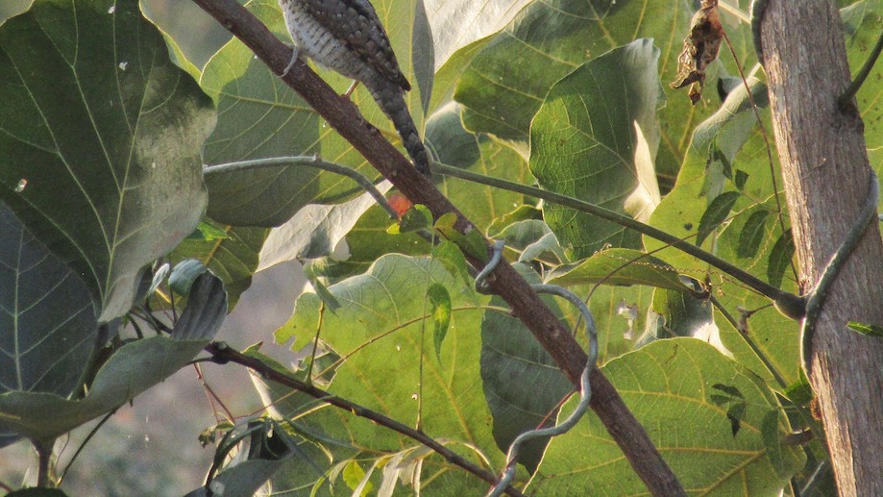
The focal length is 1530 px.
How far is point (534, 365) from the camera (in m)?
1.142
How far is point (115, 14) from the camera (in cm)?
91.4
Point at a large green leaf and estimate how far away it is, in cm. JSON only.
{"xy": [88, 132], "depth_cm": 92.4}
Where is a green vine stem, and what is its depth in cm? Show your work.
Position in the image: (640, 227)
Opposite edges: (435, 161), (802, 300)
Size in pixels = √((802 − 435)² + (300 − 161)²) = 392 px
Physical size ≈ 25.4 cm
Depth = focal length × physical size ÷ size in pixels = 1530 × 25.4 ÷ 392 = 99.1 cm
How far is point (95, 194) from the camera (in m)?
0.923
